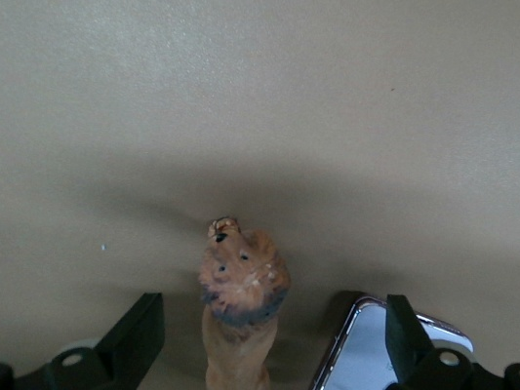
Question: With fake shallow focus locked on the nearest part of the scene, which of the phone or the brown plush would look softer?
Answer: The phone.

Question: After turning this image 90 degrees to the left, is the phone in the bottom or top half?
Answer: Top.

Question: Is the gripper's left side, from the camera's view, the side facing the phone?
Answer: No.

Question: Comparing closeness to the camera, which of these claims is a mistake: the phone is nearer or the brown plush is nearer?
Answer: The phone is nearer.

